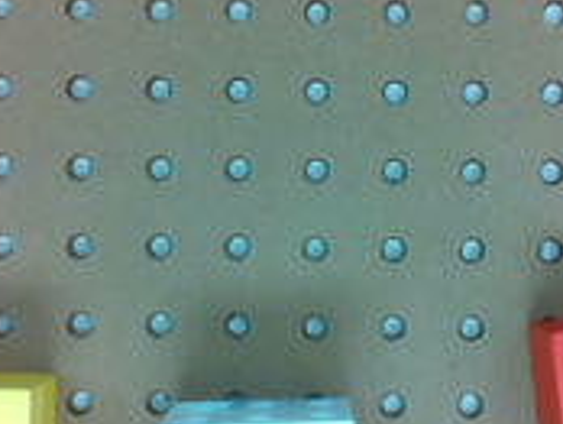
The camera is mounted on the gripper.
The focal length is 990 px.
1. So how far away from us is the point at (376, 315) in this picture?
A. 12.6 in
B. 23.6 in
A. 12.6 in
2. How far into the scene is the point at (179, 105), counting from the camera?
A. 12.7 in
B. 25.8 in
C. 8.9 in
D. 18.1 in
A. 12.7 in
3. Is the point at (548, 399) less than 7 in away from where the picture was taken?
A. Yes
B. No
B. No
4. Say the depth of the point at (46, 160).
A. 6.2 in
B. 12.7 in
B. 12.7 in
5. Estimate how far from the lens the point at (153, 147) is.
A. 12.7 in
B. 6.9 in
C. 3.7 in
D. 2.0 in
A. 12.7 in
